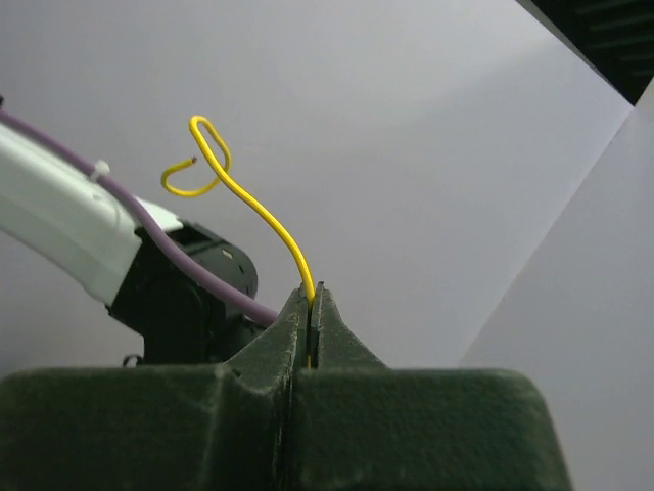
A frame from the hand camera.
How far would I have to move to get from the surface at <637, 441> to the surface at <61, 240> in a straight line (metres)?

I'd say 0.650 metres.

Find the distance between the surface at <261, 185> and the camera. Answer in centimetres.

The surface at <261, 185> sits about 62.5 centimetres away.

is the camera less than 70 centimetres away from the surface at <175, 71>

yes

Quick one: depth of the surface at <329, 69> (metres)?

The surface at <329, 69> sits about 0.600 metres away.

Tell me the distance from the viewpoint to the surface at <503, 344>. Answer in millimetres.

Close to 736 millimetres.

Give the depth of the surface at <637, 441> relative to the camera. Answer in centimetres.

It's about 49.6 centimetres away.

